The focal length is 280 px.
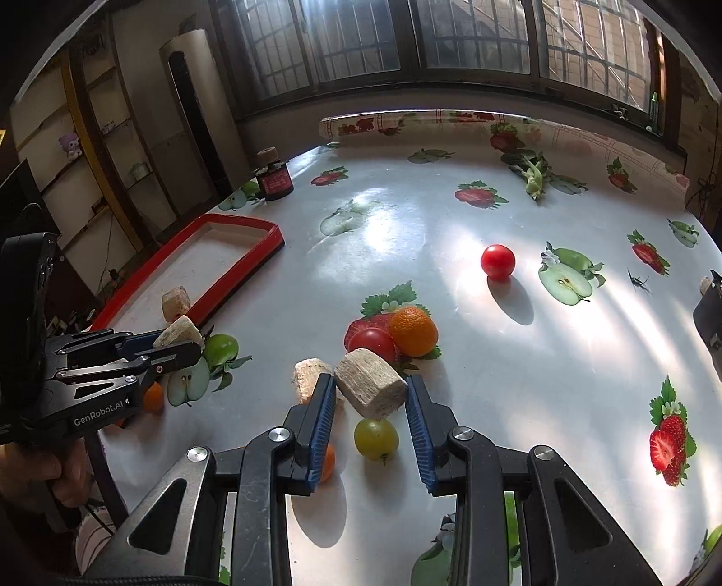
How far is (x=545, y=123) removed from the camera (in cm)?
35.5

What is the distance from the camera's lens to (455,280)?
24.2cm

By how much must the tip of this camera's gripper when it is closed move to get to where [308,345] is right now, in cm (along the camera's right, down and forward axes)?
(-5.0, -0.8, 9.2)

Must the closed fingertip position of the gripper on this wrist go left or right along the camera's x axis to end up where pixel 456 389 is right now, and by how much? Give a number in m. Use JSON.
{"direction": "right", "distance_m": 0.059}

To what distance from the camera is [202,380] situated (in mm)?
214

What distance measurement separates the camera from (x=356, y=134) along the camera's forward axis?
540mm

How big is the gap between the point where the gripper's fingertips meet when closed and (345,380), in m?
0.018

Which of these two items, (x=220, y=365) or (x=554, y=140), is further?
(x=554, y=140)

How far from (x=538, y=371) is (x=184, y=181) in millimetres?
2296

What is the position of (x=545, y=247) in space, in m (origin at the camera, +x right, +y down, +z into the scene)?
(0.192, -0.069, 0.252)

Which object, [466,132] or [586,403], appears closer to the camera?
[586,403]

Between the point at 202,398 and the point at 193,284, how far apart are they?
17.4 centimetres

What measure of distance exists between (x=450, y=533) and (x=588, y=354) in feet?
0.542

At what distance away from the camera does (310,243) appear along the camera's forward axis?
1.056 ft

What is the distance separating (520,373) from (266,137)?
2.167m

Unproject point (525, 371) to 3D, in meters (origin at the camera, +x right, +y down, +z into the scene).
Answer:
(0.112, 0.044, 0.173)

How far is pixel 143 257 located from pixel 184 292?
6.071 feet

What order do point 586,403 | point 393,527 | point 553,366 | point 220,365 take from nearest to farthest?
1. point 393,527
2. point 586,403
3. point 553,366
4. point 220,365

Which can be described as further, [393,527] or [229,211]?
[229,211]

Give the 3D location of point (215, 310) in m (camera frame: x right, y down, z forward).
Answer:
(-0.166, 0.000, 0.272)

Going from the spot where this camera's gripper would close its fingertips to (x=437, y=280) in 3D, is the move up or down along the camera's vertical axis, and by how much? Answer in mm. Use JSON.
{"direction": "up", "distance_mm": 64}

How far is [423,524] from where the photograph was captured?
0.400 ft

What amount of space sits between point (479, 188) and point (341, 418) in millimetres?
359

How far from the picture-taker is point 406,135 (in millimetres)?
522

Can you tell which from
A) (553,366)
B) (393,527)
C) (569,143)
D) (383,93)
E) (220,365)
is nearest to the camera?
(393,527)

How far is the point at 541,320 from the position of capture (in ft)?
0.646

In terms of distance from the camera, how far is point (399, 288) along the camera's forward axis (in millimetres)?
246
